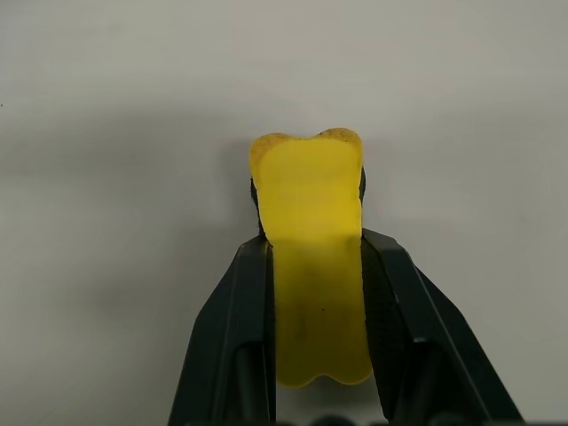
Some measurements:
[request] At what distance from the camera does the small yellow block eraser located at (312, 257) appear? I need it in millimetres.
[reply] About 89 mm.
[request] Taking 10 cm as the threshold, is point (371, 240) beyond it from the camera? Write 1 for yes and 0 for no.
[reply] 0
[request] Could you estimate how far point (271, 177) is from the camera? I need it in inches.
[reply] About 3.7 in.
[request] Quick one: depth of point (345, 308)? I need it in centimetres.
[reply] It's about 8.6 cm away.
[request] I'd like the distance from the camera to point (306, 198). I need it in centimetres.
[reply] Maybe 9.4 cm.
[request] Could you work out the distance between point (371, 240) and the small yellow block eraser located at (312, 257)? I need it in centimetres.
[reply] Somewhere around 1.5 cm.
